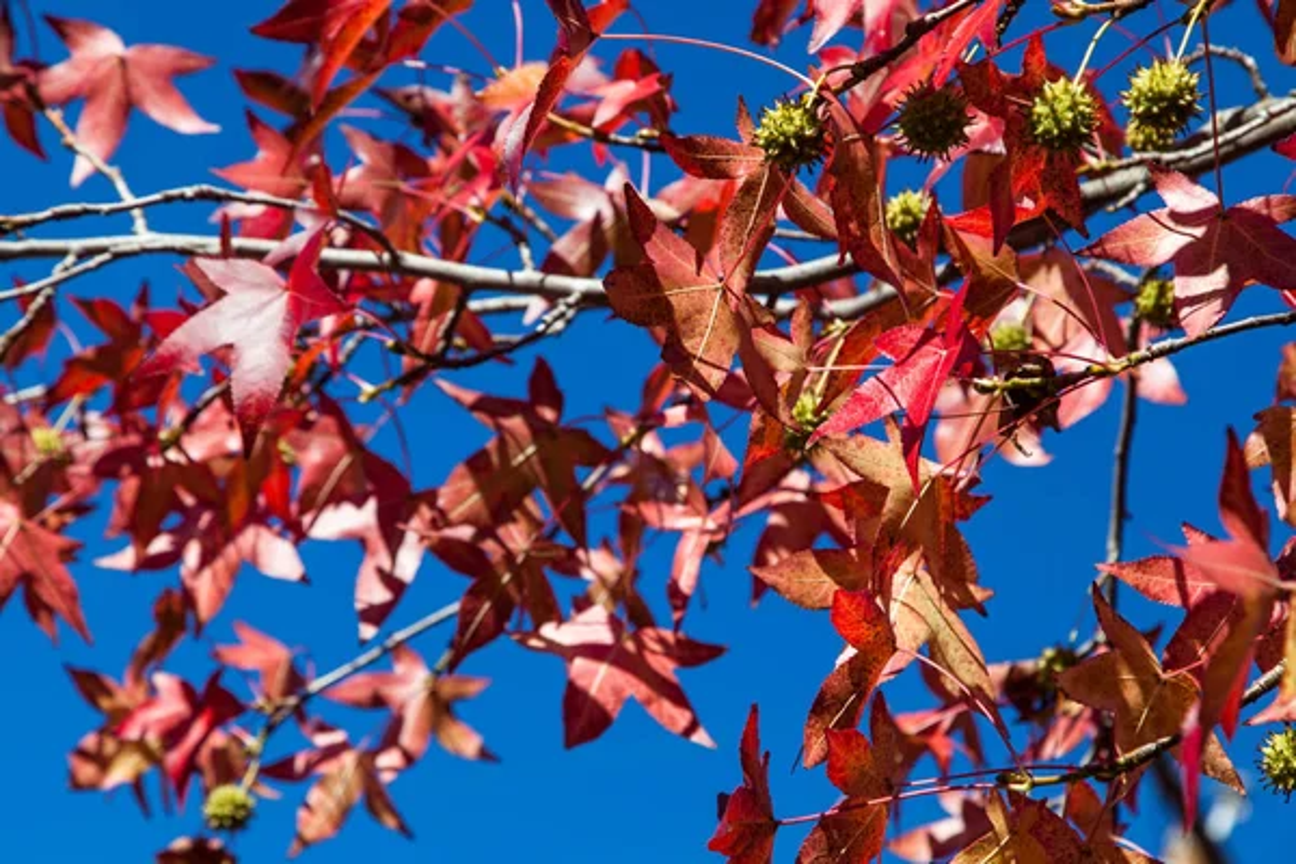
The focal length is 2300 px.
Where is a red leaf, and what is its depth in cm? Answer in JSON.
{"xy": [249, 327], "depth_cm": 82.8}
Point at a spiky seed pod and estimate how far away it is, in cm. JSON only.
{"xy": [1161, 104], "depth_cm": 81.6}
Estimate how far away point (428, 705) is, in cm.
121.5
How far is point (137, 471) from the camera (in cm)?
106.6
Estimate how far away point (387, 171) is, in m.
1.02
